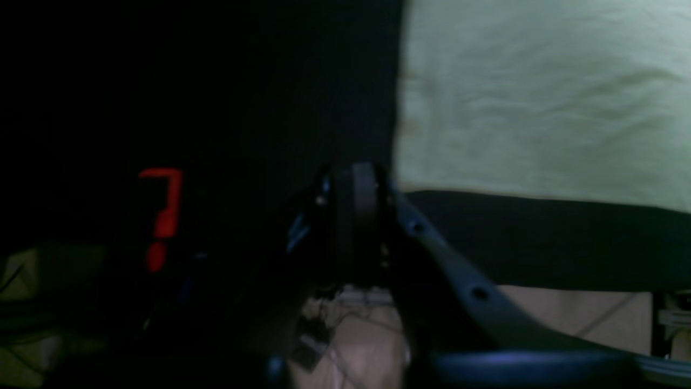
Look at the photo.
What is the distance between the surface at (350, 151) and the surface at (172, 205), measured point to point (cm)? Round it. 16
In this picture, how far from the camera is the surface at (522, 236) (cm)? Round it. 27
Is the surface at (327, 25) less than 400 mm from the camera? yes
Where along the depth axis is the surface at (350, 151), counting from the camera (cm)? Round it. 27
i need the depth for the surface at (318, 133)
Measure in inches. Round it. 11
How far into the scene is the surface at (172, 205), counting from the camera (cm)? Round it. 24
